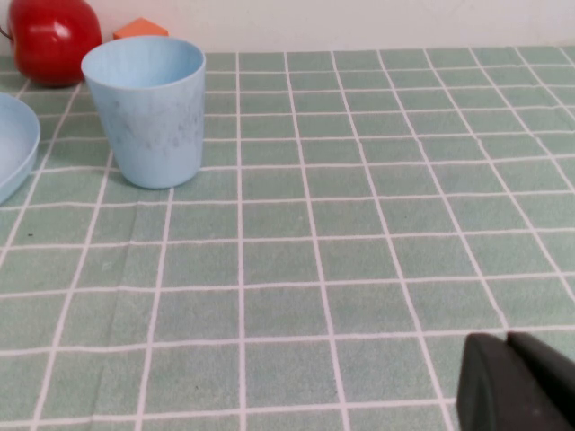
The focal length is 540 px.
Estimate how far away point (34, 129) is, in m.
0.42
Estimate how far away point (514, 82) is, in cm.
54.6
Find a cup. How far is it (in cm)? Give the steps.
Pixel: (146, 80)
Edge pixels: (143, 36), (143, 187)
Size in pixels = 187 − 36 = 151 px
True size ≈ 10.6 cm
Distance = focal length × true size / size in pixels = 540 × 10.6 / 151 = 37.9 cm
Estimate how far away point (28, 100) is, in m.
0.49
